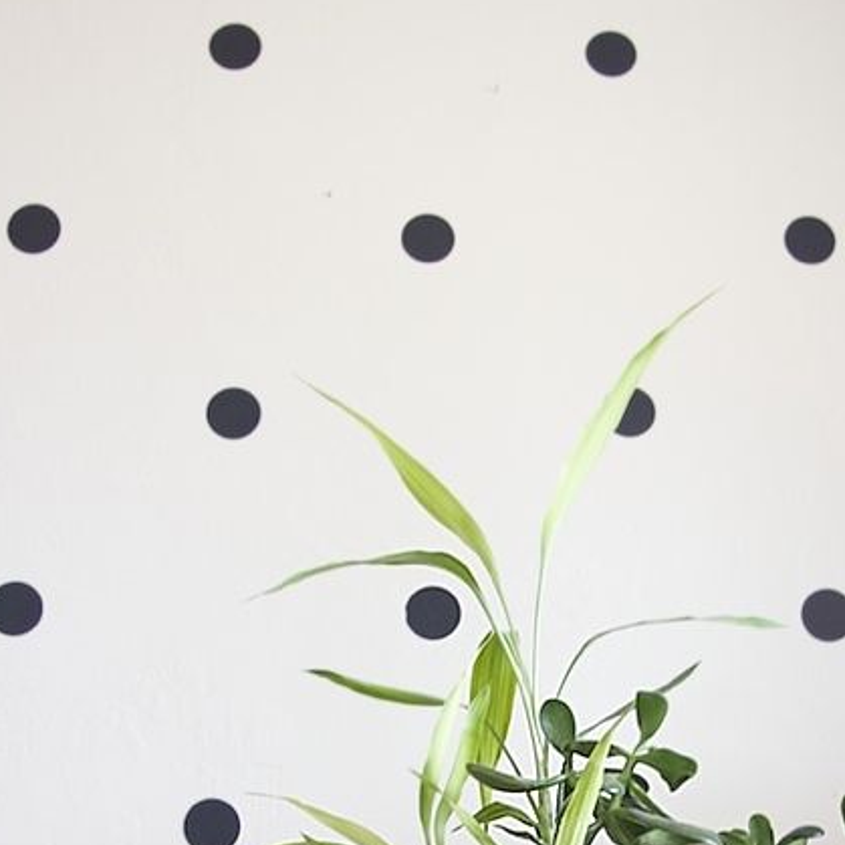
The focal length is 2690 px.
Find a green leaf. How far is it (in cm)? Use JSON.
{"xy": [604, 428], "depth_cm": 123.4}
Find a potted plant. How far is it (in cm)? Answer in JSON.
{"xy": [513, 817], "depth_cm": 125.2}
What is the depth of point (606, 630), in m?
1.65
